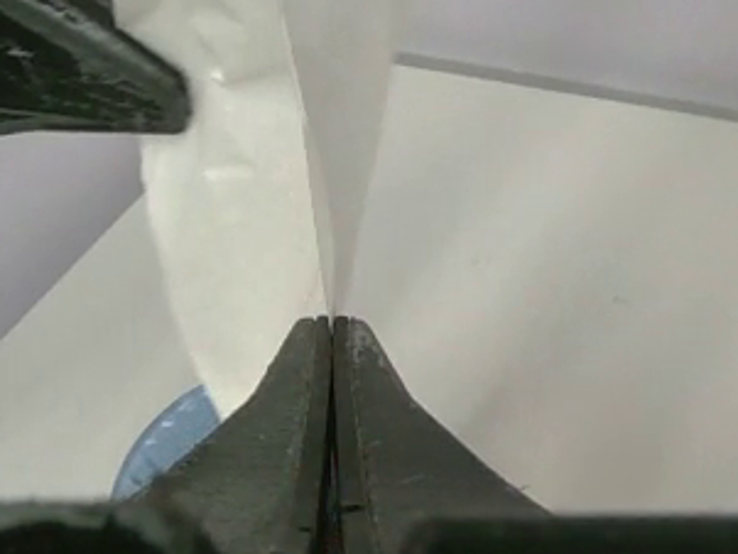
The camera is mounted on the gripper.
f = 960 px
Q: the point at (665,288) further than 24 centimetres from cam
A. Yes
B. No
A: A
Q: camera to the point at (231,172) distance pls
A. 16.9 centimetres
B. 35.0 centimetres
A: A
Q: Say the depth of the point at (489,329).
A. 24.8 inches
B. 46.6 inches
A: A
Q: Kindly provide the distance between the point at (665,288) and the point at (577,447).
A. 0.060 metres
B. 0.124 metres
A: B
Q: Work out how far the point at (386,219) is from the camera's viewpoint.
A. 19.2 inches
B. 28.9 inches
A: B
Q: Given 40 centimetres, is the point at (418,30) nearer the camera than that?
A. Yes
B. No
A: B
